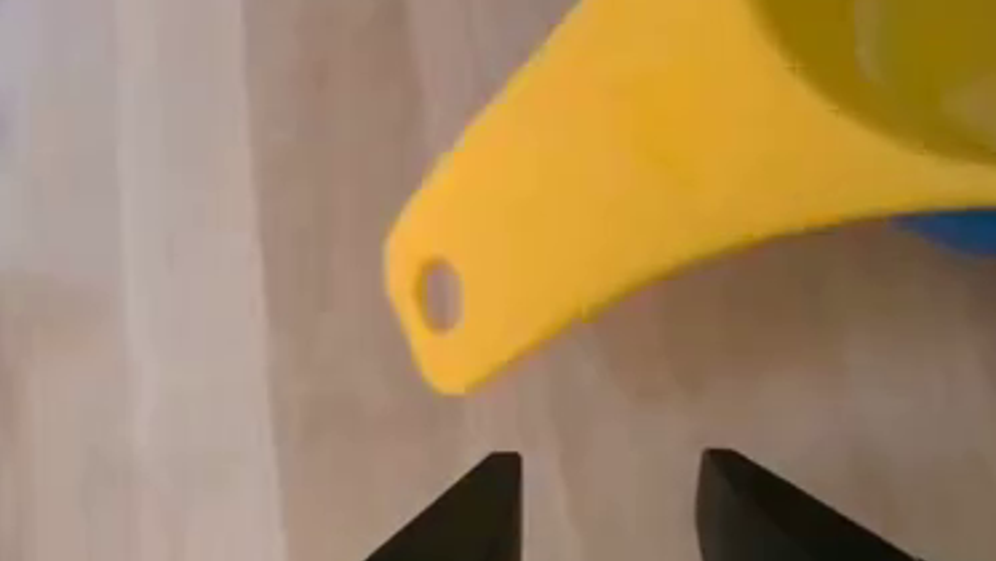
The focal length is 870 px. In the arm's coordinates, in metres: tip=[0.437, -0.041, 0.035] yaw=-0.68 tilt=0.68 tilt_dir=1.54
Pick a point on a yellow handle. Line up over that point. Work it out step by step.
Yellow handle: pixel (660, 150)
Spot straight below the gripper: (708, 493)
Offset right in the image ≈ 0.011 m, ignoring height (the point only appears left of the landing spot because of the viewpoint)
Offset up in the image ≈ 0.039 m
Image right, in the arm's axes = (cos(yaw), sin(yaw)) = (cos(-0.68), sin(-0.68)) = (0.778, -0.629)
Image up, in the arm's axes = (-sin(yaw), cos(yaw)) = (0.629, 0.778)
Move = offset right * image right + offset up * image up = 0.011 * (0.778, -0.629) + 0.039 * (0.629, 0.778) = (0.033, 0.023) m
New position = tip + move = (0.437, -0.041) + (0.033, 0.023) = (0.470, -0.018) m
Distance to move = sqrt(0.033^2 + 0.023^2) = 0.040 m
Lined up already (within 0.02 m)? 0.040 >= 0.02, so no
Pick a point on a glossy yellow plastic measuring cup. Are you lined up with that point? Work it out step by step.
Glossy yellow plastic measuring cup: pixel (727, 81)
Spot straight below the gripper: (708, 493)
Offset right in the image ≈ 0.019 m
Offset up in the image ≈ 0.045 m
Image right, in the arm's axes = (cos(yaw), sin(yaw)) = (cos(-0.68), sin(-0.68)) = (0.778, -0.629)
Image up, in the arm's axes = (-sin(yaw), cos(yaw)) = (0.629, 0.778)
Move = offset right * image right + offset up * image up = 0.019 * (0.778, -0.629) + 0.045 * (0.629, 0.778) = (0.043, 0.023) m
New position = tip + move = (0.437, -0.041) + (0.043, 0.023) = (0.480, -0.018) m
Distance to move = sqrt(0.043^2 + 0.023^2) = 0.049 m
Lined up (within 0.02 m)? 0.049 >= 0.02, so no
